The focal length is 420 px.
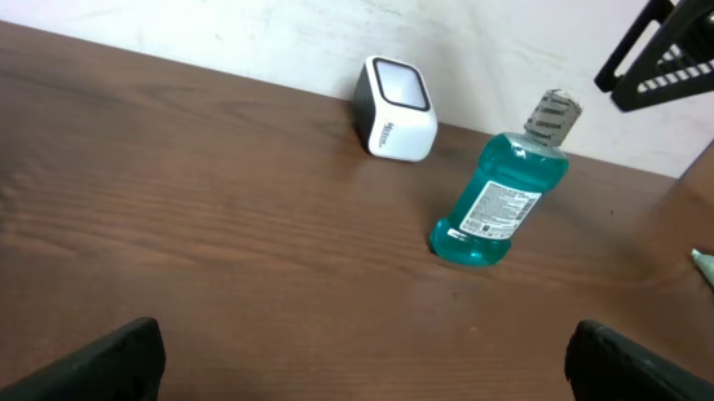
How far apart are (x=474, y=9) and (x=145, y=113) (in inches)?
17.28

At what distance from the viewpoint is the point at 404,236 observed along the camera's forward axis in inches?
16.12

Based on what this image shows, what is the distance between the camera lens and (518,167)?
13.09 inches

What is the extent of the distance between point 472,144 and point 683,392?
0.62m

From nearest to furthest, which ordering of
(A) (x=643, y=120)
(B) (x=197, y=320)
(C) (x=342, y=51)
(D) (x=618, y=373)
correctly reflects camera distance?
(D) (x=618, y=373)
(B) (x=197, y=320)
(C) (x=342, y=51)
(A) (x=643, y=120)

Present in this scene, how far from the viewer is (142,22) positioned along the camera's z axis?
490 millimetres

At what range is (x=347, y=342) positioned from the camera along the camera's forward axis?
29.1 cm

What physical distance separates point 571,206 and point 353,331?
445 mm

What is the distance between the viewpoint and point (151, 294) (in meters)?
0.27

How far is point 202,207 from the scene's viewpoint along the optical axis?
1.121 ft

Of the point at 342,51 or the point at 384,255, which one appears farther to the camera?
the point at 342,51

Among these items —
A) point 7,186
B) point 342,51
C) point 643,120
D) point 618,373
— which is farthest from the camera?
point 643,120

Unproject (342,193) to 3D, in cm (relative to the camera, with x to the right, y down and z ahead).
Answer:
(-1.5, -0.7, 43.0)

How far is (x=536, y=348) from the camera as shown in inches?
13.85

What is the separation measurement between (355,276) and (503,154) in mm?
154

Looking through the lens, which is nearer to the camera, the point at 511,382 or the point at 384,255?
the point at 511,382

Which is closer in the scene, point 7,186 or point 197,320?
point 197,320

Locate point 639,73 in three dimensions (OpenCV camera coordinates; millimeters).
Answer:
(171, -77, 249)

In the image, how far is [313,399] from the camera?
25.2 centimetres

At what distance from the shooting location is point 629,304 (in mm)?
457

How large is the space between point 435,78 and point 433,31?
0.229ft

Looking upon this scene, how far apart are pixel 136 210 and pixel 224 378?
0.488 feet

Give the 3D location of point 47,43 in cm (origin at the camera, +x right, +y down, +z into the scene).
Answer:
(-33.4, -16.9, 45.0)
